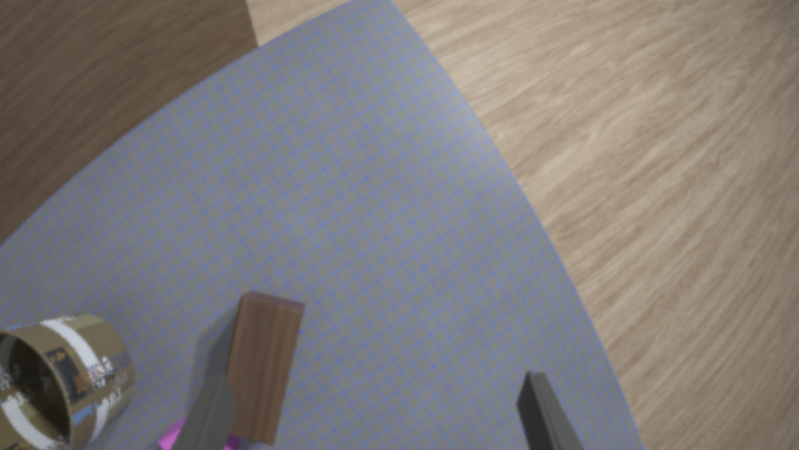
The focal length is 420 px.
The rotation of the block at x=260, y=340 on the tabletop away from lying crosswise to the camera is 76°.
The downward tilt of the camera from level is 78°.
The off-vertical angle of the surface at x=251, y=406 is 90°.
